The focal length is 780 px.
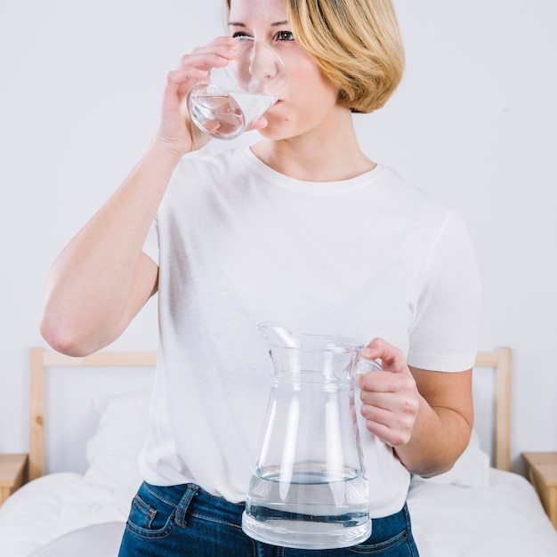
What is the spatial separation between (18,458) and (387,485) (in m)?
2.19

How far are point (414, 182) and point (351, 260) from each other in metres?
1.93

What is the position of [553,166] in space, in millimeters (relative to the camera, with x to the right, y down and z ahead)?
(1021, -414, 2885)

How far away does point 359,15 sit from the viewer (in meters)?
1.00

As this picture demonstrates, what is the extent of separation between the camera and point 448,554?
2004mm

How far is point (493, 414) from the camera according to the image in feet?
9.57

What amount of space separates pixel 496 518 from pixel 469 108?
4.80ft

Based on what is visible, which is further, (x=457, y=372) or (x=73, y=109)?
(x=73, y=109)

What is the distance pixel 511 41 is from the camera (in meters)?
2.85

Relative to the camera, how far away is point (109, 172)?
2.88 m

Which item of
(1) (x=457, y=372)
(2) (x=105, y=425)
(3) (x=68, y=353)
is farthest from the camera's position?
(2) (x=105, y=425)

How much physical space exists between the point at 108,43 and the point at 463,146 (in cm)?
136

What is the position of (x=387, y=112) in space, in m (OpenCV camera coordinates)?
(0.40, -0.61, 2.88)

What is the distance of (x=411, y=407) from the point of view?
2.70 ft

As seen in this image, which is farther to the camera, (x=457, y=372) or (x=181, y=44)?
(x=181, y=44)

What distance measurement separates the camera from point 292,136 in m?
1.00

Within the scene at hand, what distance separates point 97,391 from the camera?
2.89 metres

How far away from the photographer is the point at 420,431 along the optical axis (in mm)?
983

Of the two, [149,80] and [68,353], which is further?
[149,80]

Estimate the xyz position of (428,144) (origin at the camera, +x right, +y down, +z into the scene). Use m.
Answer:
(0.56, -0.50, 2.88)

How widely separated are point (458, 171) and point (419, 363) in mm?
1930

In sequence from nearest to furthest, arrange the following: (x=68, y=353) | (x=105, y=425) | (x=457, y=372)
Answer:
(x=68, y=353), (x=457, y=372), (x=105, y=425)

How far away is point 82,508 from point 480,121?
1927 millimetres
